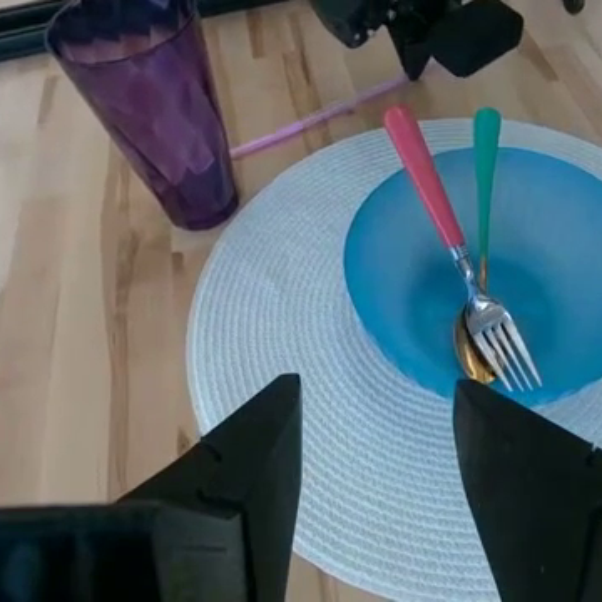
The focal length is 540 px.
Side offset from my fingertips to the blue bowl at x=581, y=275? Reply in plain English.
The lateral offset of the blue bowl at x=581, y=275 from the gripper fingertips is 14.4 cm to the right.
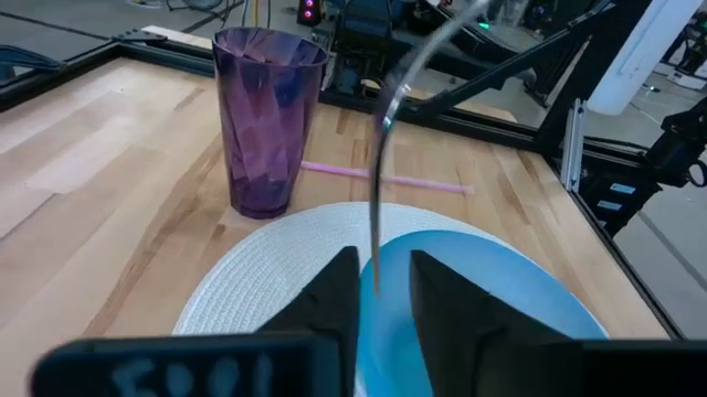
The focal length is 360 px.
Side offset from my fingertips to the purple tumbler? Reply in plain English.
The lateral offset of the purple tumbler from the gripper fingertips is 8.1 cm to the left.
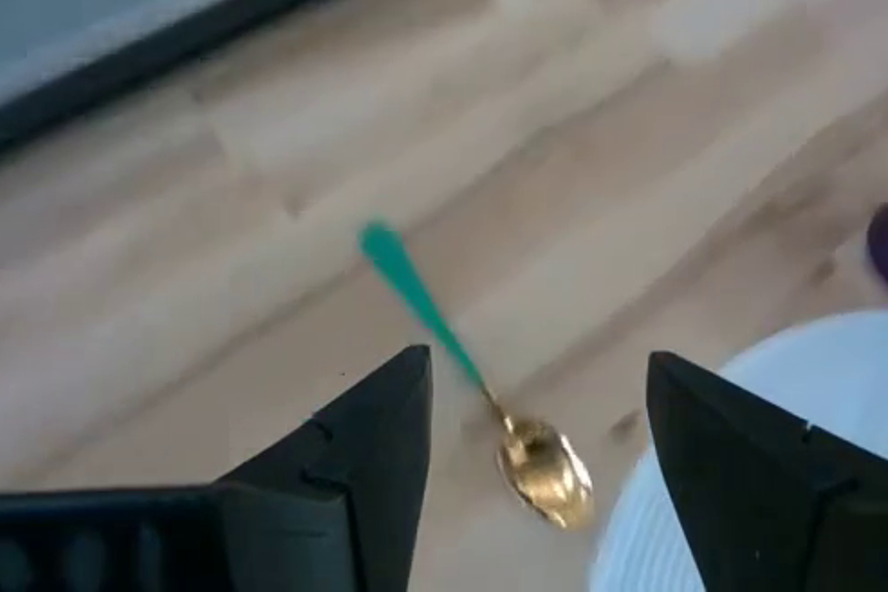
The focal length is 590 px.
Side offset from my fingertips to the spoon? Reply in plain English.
The lateral offset of the spoon from the gripper fingertips is 3.0 cm to the left.
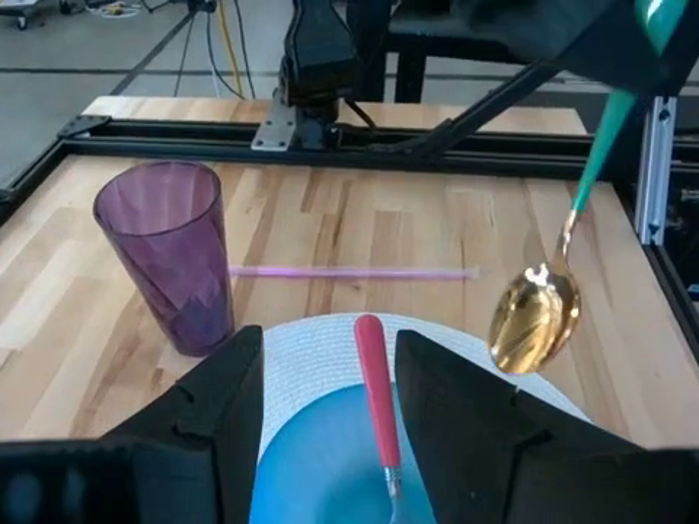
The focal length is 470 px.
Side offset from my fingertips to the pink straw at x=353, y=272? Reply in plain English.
The lateral offset of the pink straw at x=353, y=272 from the gripper fingertips is 5.2 cm to the right.
